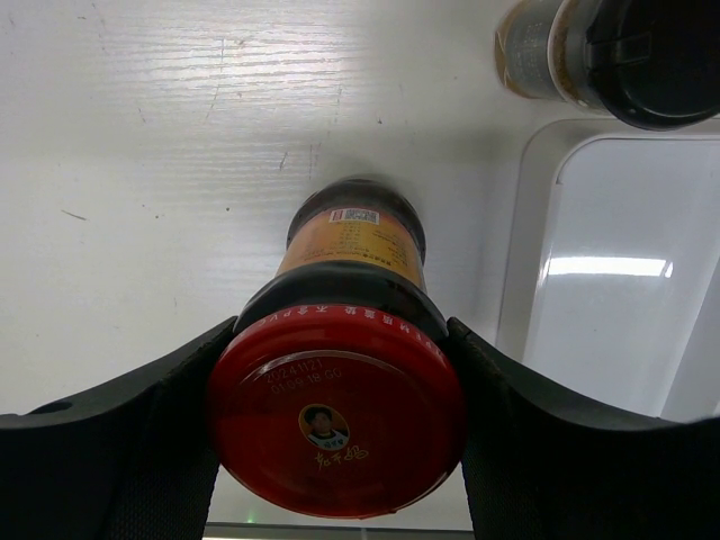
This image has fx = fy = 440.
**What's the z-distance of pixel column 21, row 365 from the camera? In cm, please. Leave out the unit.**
27.2

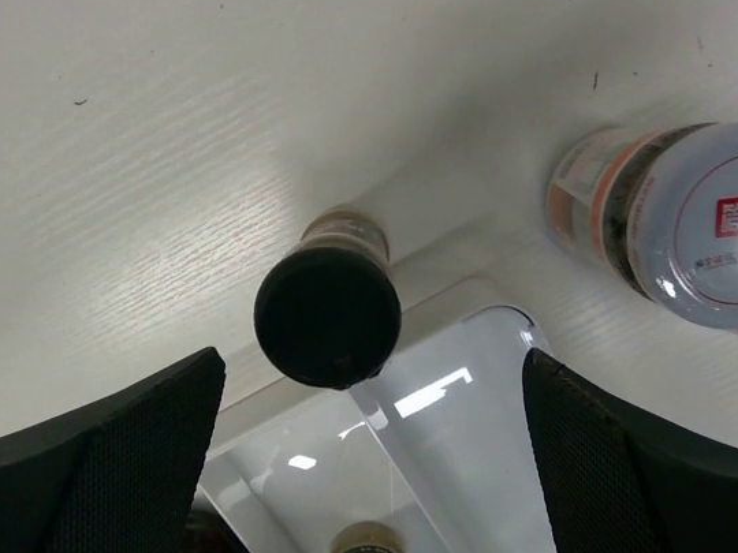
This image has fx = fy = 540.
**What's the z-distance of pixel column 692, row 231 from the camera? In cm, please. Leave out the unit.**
15.0

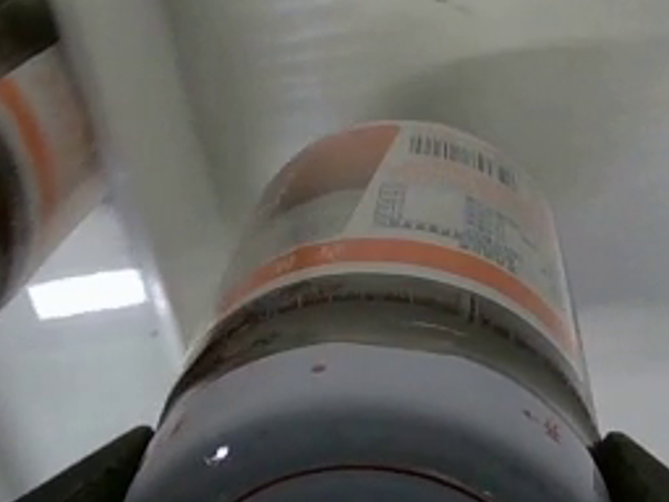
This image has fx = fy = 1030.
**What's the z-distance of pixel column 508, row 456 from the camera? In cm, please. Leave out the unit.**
10.5

